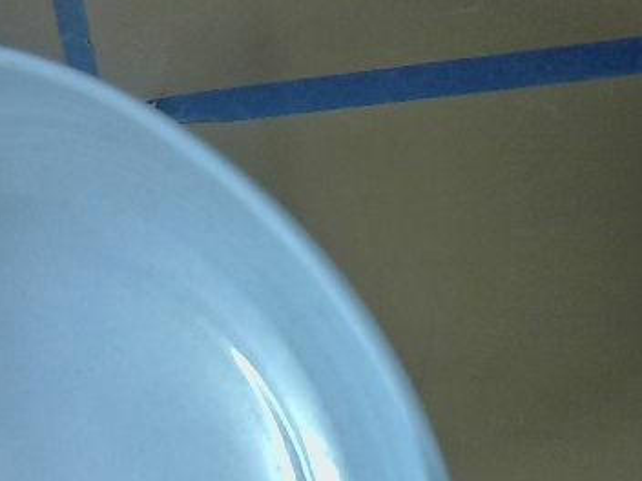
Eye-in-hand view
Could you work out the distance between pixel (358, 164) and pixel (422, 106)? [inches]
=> ~1.0 in
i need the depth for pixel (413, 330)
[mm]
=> ~260 mm
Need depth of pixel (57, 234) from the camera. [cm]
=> ~19.0 cm
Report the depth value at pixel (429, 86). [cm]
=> ~24.7 cm
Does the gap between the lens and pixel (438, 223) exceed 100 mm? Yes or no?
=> yes
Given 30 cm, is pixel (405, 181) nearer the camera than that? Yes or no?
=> yes
